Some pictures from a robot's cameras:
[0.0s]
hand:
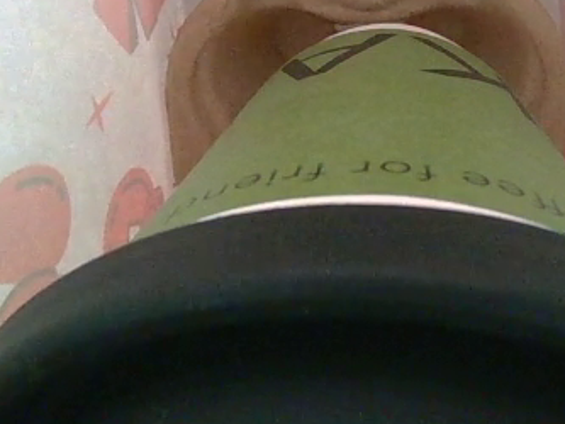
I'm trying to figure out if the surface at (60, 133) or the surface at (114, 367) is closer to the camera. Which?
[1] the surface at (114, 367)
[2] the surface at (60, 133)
1
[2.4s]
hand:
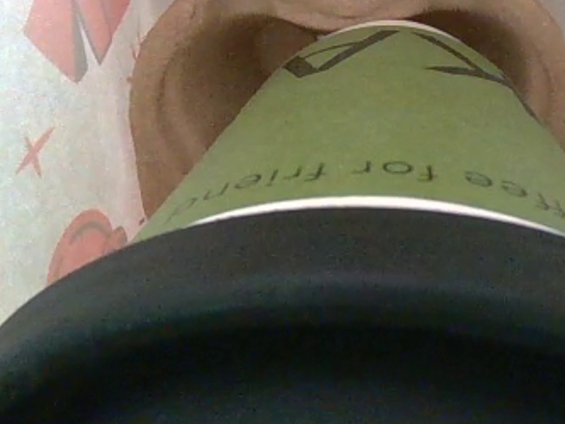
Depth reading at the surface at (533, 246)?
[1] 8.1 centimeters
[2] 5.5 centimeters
2
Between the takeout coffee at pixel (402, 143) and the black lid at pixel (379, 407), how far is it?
3.4 centimeters
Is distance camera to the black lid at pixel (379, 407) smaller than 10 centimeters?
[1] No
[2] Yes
2
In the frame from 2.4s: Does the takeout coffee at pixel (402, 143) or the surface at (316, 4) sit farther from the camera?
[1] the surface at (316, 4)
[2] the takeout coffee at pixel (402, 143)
1
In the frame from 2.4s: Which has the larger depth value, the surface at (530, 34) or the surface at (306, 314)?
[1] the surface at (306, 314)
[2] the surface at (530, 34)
2
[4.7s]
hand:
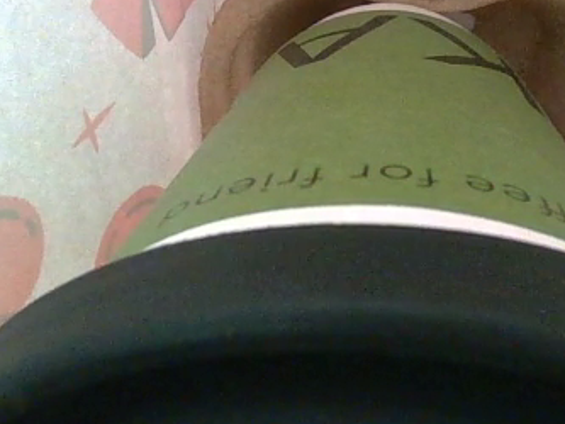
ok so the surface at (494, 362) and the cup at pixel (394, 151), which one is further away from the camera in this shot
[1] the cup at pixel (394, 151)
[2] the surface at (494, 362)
1
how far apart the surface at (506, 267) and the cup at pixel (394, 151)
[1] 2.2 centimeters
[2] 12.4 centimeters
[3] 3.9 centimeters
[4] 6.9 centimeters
1
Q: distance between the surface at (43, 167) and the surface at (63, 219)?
1.1 centimeters
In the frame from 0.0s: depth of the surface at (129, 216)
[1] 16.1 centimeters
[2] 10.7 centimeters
1
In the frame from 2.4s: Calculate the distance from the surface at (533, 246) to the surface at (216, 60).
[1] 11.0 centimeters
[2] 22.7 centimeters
1
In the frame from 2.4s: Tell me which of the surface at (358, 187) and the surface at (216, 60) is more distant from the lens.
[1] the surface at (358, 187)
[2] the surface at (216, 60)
2
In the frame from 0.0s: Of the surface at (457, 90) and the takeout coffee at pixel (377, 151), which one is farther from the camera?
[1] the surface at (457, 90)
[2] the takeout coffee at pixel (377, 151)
1
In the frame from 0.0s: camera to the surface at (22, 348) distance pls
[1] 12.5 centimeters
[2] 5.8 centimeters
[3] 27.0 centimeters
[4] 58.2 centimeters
2
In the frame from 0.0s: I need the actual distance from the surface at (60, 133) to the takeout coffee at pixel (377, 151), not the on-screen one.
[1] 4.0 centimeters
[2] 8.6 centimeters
2
